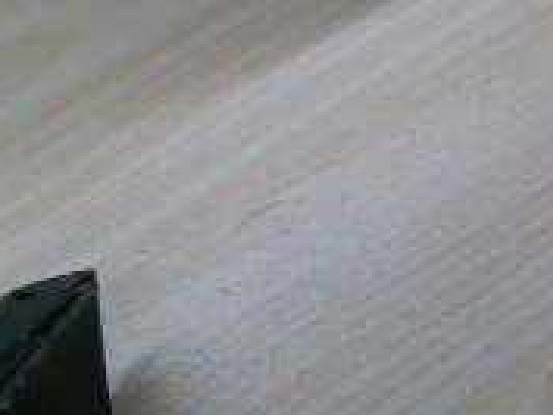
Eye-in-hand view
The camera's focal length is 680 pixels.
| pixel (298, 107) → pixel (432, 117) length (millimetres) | 25 |
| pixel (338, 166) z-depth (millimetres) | 122 |
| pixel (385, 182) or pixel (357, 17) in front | pixel (385, 182) |
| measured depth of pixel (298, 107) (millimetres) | 130 |
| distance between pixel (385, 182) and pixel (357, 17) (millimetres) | 41 |
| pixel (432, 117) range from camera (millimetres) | 127 |
